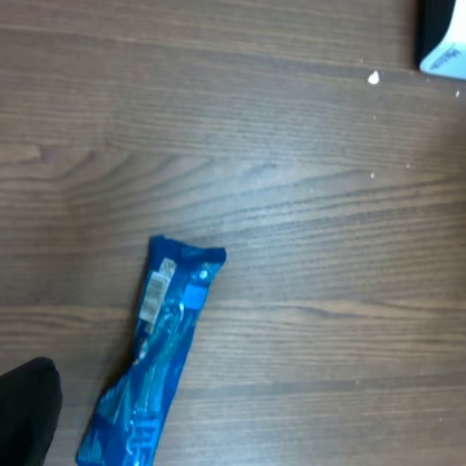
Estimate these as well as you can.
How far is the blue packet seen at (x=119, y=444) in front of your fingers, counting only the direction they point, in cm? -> Around 13.8 cm forward.
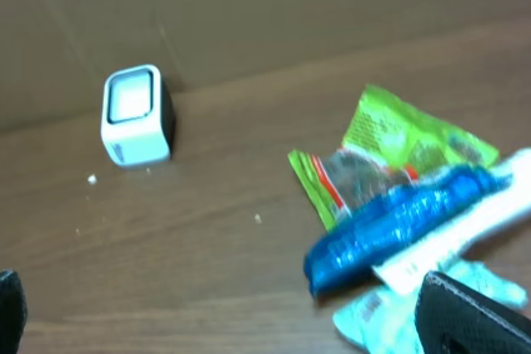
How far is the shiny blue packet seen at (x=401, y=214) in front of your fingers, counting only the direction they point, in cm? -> Around 22.4 cm forward.
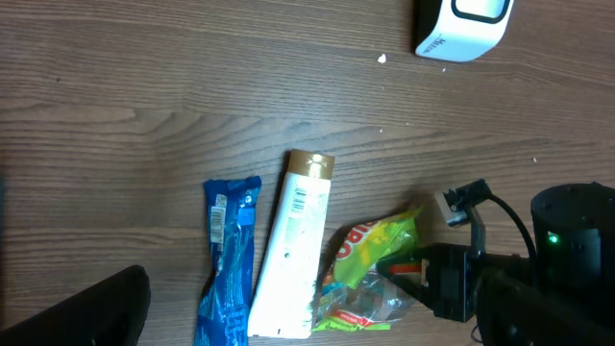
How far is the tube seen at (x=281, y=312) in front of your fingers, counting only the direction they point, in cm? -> Around 17.0 cm forward.
